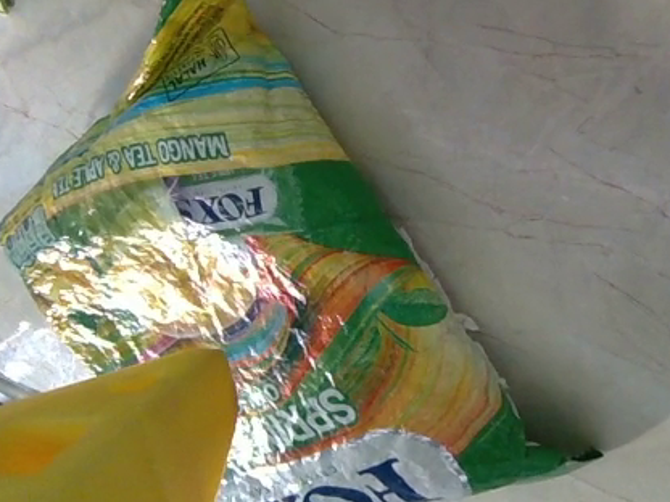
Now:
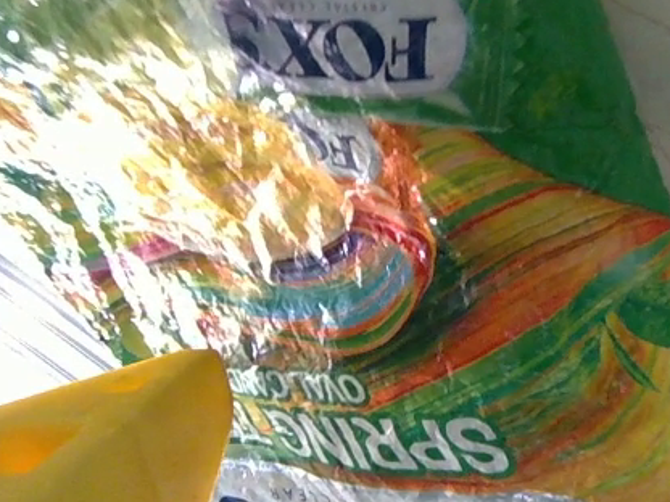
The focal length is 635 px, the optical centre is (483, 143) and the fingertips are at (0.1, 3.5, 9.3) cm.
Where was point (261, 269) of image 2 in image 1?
[219, 336]
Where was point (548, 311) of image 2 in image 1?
[346, 315]
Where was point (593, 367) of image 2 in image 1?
[378, 343]
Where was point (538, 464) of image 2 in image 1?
[370, 410]
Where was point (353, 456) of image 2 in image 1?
[282, 439]
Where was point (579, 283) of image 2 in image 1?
[356, 298]
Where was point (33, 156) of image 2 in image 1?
[91, 302]
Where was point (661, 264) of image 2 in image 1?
[400, 283]
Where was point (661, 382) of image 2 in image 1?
[416, 346]
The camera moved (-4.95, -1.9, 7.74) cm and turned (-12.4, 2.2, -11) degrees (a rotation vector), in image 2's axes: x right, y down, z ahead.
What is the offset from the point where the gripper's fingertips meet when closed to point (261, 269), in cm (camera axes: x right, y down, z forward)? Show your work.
In image 1: (219, 336)
Lens distortion: small
With the camera's turn undone = (219, 336) rotated by (12.4, -2.2, 11) degrees = (180, 141)
Disparity in y = 141 - 269 = -128 px
Pixels from centre = 141 - 143 = -2 px
Depth = (focal length · move down - pixels from centre · move ahead) / disparity = (635 · (-1.9) - (-2) · 7.74) / (-128) = (-1206.5 - (-15.48)) / (-128) = -1191.02 / (-128) = 9.3 cm
Right of the camera = (x - centre x) · depth / focal length = (261 - 483) · 9.3 / 635 = -3.3 cm
Down from the camera = (y - centre y) · depth / focal length = (269 - 143) · 9.3 / 635 = 1.8 cm
From the fingertips = (right, down, depth) - fingertips = (-3.3, 1.8, 9.3) - (0.1, 3.5, 9.3) = (-3.4, -1.7, 0.0) cm
Between the fingers? maybe
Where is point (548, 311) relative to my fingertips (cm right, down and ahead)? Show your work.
In image 1: (346, 315)
Lens distortion: small
With the camera's turn undone = (346, 315) rotated by (12.4, -2.2, 11) degrees = (308, 145)
Disparity in x = 308 - 548 = -240 px
Pixels from centre = 308 - 483 = -175 px
Depth = (focal length · move right - pixels from centre · move ahead) / disparity = (635 · (-4.95) - (-175) · 7.74) / (-240) = (-3143.25 - (-1354.5)) / (-240) = -1788.75 / (-240) = 7.5 cm
Right of the camera = (x - centre x) · depth / focal length = (548 - 483) · 7.5 / 635 = 0.8 cm
Down from the camera = (y - centre y) · depth / focal length = (311 - 143) · 7.5 / 635 = 2.0 cm
From the fingertips = (right, down, depth) - fingertips = (0.8, 2.0, 7.5) - (0.1, 3.5, 9.3) = (0.7, -1.5, -1.8) cm
Between the fingers? no
